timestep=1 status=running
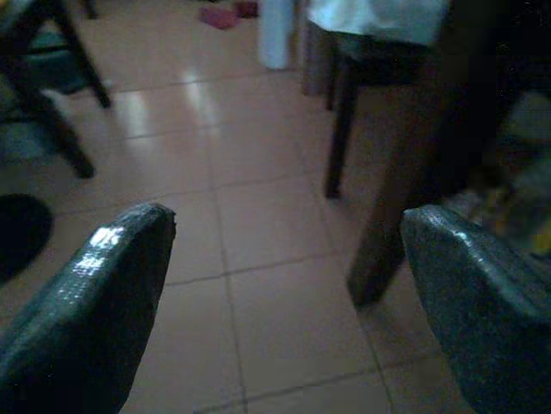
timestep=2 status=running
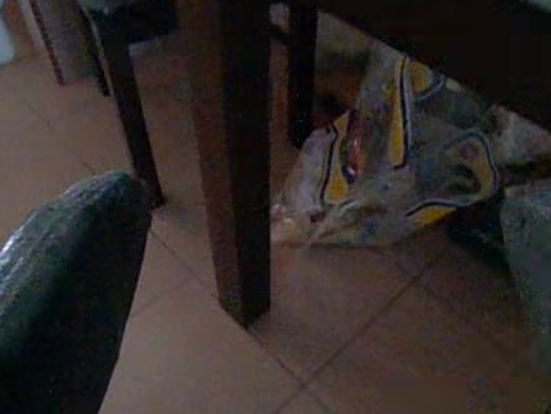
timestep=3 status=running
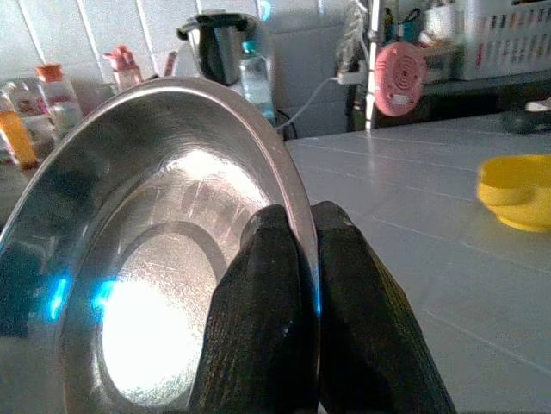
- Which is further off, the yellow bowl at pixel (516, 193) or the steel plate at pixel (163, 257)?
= yellow bowl
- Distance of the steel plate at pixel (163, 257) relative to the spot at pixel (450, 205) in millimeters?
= 374
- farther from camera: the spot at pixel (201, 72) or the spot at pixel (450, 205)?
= spot at pixel (201, 72)
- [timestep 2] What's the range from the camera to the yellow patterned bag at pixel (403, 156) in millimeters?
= 784
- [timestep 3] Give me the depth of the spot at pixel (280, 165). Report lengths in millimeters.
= 86
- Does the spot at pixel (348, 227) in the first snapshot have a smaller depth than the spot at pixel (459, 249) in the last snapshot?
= No.
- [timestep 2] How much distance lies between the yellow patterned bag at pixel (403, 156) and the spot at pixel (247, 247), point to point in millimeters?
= 264
